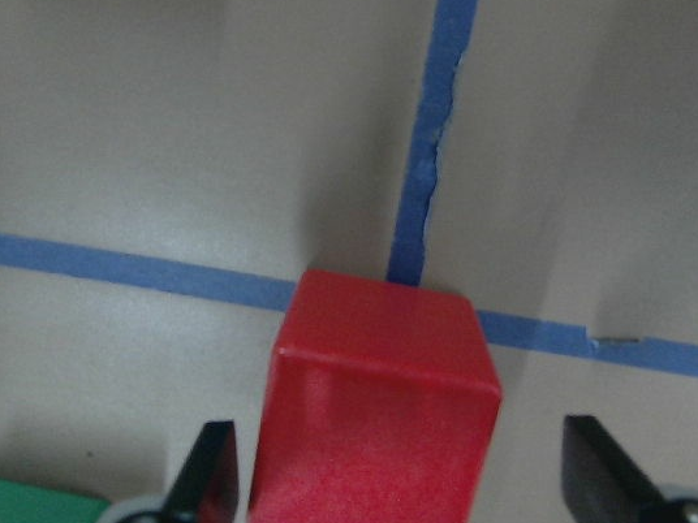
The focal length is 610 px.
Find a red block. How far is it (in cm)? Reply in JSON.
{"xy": [382, 396], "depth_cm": 12.6}
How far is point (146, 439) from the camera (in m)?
0.190
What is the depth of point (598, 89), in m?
0.155
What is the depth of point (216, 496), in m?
0.129
